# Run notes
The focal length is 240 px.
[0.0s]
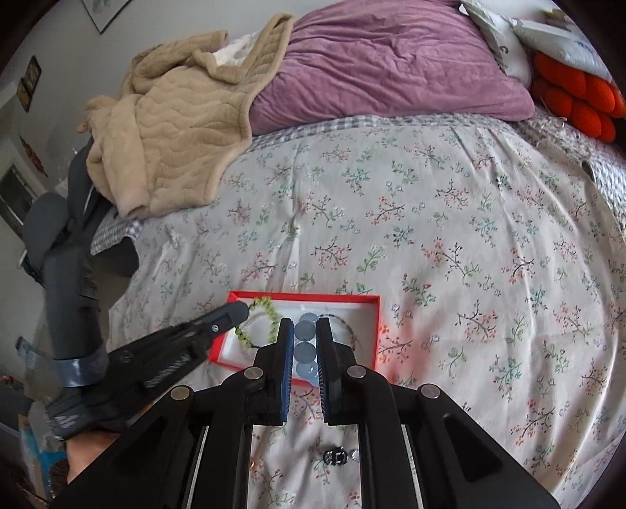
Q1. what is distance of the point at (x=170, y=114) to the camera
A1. About 59.9 cm.

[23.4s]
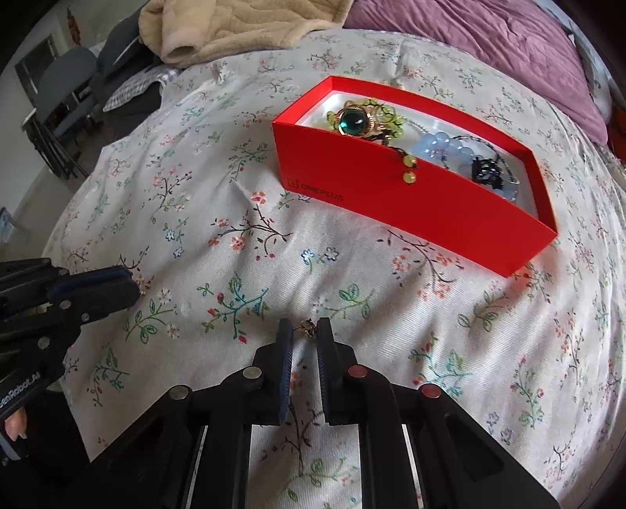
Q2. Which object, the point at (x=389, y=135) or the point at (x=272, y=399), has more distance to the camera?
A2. The point at (x=389, y=135).

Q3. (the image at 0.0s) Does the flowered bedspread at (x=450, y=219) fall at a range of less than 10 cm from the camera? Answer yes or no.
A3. No.

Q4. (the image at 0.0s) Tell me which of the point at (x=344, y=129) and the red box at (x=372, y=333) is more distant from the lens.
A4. The point at (x=344, y=129).

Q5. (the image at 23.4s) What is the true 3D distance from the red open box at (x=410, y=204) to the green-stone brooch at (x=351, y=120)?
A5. About 6.0 cm.

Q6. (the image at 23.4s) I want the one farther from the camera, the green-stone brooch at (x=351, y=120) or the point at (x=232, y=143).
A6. The point at (x=232, y=143).

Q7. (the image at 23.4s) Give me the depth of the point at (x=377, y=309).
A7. About 12.7 cm.

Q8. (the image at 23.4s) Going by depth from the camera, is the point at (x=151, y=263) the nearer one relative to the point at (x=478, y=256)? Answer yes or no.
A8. No.

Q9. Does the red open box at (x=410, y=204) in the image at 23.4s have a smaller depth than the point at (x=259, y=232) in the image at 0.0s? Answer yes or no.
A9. Yes.

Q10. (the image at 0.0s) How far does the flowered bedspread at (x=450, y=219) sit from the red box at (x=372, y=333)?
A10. About 20.9 cm.

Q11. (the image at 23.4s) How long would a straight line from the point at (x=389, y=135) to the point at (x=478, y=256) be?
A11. About 9.5 cm.

